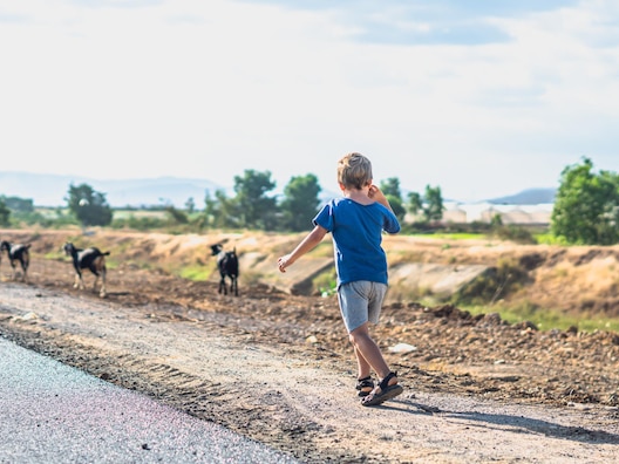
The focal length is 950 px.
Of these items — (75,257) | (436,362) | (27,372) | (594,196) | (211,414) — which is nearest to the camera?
(211,414)

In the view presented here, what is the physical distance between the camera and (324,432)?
24.6ft

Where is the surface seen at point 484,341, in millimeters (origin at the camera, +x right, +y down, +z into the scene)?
(3411, 2134, 18471)

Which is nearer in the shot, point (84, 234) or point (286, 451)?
point (286, 451)

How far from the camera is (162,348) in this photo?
1255 centimetres

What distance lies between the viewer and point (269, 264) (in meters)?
40.2

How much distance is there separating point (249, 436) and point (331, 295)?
2343cm

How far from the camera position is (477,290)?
30.4 metres

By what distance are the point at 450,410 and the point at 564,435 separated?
1162 millimetres

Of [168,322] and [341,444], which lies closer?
[341,444]

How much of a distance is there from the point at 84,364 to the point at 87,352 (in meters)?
1.25

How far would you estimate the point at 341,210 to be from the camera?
845 centimetres

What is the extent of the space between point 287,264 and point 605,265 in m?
23.6

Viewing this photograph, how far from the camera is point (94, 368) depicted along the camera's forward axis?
1074 centimetres

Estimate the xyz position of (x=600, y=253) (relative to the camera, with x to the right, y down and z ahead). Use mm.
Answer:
(9685, 721, 31483)

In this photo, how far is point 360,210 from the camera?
27.8ft

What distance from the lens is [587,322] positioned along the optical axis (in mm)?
26268

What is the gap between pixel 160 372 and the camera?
10.5 meters

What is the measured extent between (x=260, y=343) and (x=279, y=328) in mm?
6484

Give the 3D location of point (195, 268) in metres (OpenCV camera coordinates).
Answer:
(-5.35, 1.73, 44.67)

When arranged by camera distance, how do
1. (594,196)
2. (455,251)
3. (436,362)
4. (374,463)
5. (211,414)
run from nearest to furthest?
1. (374,463)
2. (211,414)
3. (436,362)
4. (455,251)
5. (594,196)

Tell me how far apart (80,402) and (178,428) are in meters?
1.48

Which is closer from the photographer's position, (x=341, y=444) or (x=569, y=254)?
(x=341, y=444)
